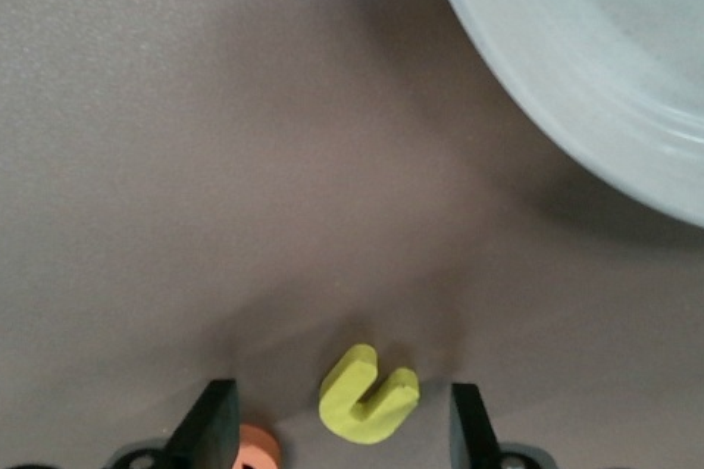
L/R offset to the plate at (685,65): right by 8 centimetres
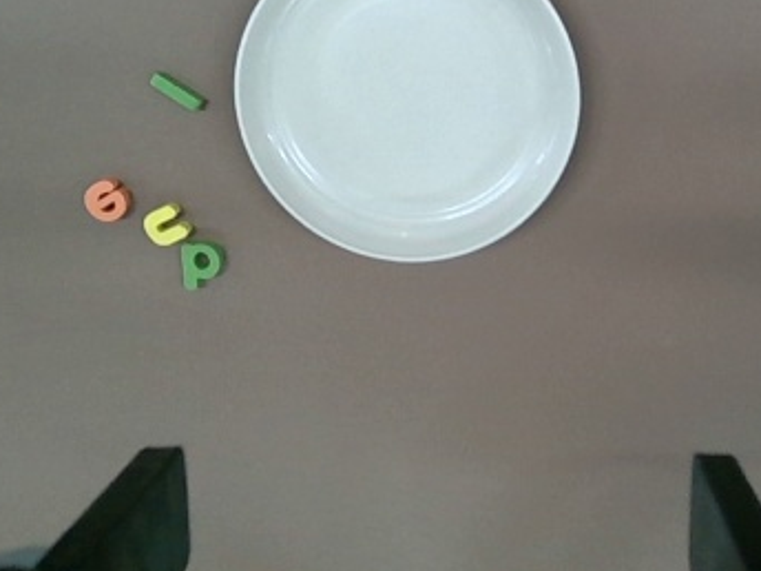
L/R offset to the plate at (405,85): left by 4 centimetres
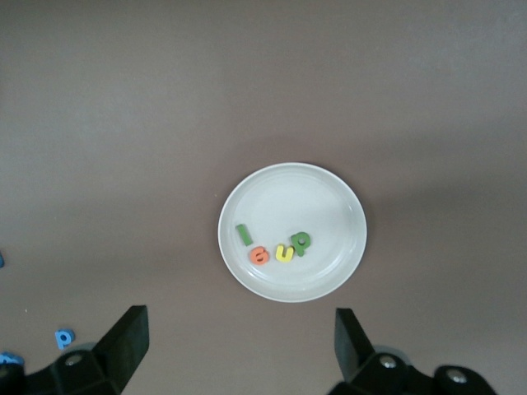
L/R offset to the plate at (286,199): right by 4 centimetres
